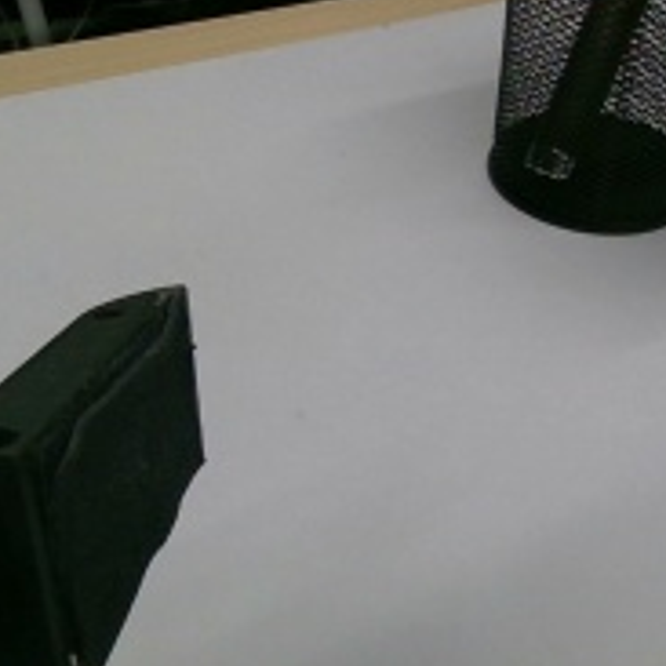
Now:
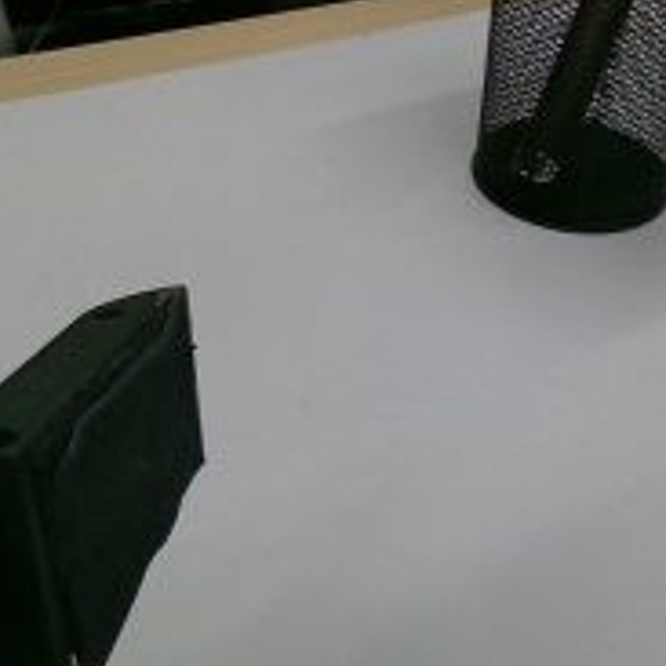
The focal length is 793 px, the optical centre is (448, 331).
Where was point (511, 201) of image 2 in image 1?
[527, 200]
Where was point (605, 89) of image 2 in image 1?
[625, 81]
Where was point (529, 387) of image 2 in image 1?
[539, 397]
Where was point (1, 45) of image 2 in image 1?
[38, 38]
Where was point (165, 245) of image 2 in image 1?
[168, 243]
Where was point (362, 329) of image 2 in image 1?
[365, 333]
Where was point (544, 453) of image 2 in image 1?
[552, 468]
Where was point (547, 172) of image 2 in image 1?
[563, 169]
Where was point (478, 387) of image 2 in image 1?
[485, 396]
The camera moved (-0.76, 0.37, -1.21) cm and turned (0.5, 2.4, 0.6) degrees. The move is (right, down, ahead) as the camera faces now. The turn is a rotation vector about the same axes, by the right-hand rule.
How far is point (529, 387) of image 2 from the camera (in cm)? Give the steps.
Match in image 1: (539, 397)
Lens distortion: small
Without the rotation = (539, 397) rotated by (-0.5, -2.4, -0.6) degrees = (506, 403)
Disparity in x = 506 - 529 = -23 px
Pixels from centre = 506 - 448 = 58 px
Depth = (focal length * move right - pixels from centre * move ahead) / disparity = (793 * (-0.76) - 58 * (-1.21)) / (-23) = (-602.68 - (-70.18)) / (-23) = -532.5 / (-23) = 23.2 cm
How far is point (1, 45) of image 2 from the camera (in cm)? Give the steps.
Match in image 1: (38, 38)
Lens distortion: small
Without the rotation = (38, 38) rotated by (-0.5, -2.4, -0.6) degrees = (-7, 44)
Disparity in x = -7 - 1 = -8 px, too small to triangulate
Depth ~ 147.4 cm
